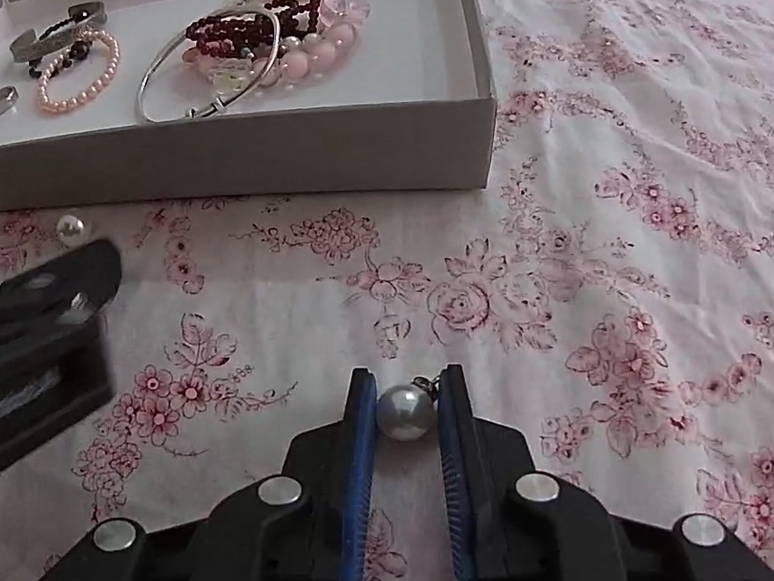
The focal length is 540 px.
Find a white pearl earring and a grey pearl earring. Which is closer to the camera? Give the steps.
White pearl earring: pixel (70, 230), depth ≈ 16.0 cm
Grey pearl earring: pixel (406, 411), depth ≈ 11.7 cm
Compare the depths: 11.7 < 16.0
Closer: grey pearl earring
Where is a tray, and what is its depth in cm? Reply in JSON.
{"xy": [170, 171], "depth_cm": 16.0}
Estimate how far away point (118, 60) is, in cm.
23.4
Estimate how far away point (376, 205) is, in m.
0.169
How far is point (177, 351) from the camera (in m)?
0.138
